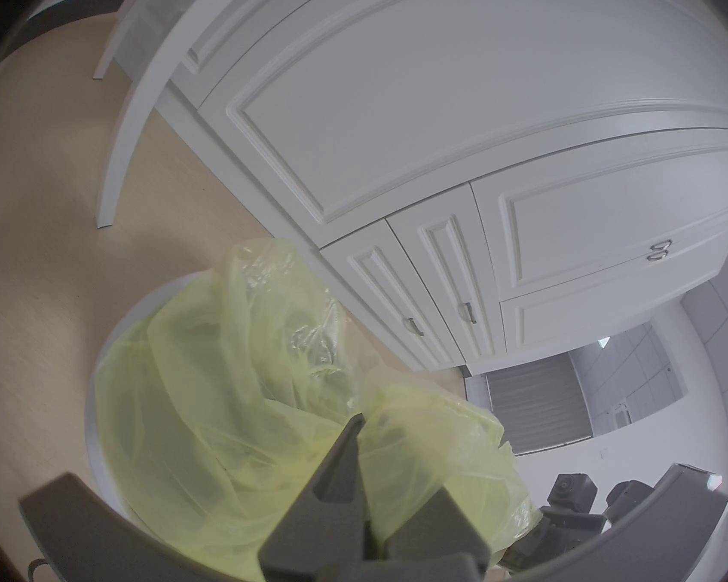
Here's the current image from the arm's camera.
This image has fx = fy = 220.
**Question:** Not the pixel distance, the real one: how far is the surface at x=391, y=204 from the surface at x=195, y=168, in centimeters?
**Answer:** 42.4

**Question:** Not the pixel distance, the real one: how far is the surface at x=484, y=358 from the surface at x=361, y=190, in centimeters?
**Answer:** 84.9

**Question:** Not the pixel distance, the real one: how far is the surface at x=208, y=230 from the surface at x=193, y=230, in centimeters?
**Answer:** 3.2

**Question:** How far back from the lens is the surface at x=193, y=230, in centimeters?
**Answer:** 34.9

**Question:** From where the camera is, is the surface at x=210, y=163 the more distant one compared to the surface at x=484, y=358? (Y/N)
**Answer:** N

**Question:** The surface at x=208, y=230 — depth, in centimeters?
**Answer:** 37.8

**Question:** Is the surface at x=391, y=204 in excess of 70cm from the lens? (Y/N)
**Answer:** N

